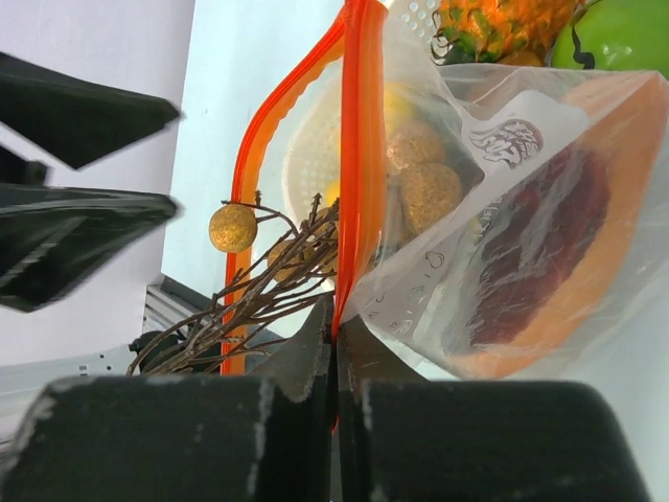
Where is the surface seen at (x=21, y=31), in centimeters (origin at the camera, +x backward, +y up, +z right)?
(-65.8, 34.9, -51.1)

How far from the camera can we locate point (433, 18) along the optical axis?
37.6cm

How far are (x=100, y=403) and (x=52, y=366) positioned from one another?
0.563m

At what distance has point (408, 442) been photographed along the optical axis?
1.19 inches

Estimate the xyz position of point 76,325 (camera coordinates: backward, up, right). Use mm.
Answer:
(-802, -156, -518)

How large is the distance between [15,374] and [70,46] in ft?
1.861

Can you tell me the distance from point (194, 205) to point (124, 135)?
55.6cm

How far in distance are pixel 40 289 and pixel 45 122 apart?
0.291 ft

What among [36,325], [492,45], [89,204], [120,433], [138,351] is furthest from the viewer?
[36,325]

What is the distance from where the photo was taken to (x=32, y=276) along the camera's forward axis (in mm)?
177

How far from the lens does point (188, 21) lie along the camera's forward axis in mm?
839

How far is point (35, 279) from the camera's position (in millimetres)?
178

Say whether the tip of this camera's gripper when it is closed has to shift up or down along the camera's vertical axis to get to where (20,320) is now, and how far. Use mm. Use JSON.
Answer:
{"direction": "down", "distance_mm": 117}

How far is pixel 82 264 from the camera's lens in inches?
7.25

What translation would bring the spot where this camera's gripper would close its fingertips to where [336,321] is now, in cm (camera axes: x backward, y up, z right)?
(3.9, -0.3, 0.1)

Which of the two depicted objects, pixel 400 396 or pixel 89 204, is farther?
pixel 89 204

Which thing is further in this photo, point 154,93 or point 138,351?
point 154,93

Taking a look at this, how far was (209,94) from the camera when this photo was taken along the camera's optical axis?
74.0 centimetres

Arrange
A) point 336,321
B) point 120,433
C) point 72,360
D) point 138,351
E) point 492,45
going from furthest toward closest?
1. point 138,351
2. point 72,360
3. point 492,45
4. point 336,321
5. point 120,433

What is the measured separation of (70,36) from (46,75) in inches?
26.31

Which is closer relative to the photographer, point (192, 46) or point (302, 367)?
point (302, 367)

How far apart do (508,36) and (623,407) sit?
0.293 meters

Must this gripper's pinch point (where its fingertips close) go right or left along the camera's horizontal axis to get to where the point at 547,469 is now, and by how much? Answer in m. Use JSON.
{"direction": "right", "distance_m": 0.017}

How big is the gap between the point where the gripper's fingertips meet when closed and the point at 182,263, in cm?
70.2

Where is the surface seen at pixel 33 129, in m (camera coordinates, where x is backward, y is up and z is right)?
(-0.209, 0.061, -0.157)

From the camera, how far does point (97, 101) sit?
0.671ft

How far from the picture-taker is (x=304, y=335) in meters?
0.101
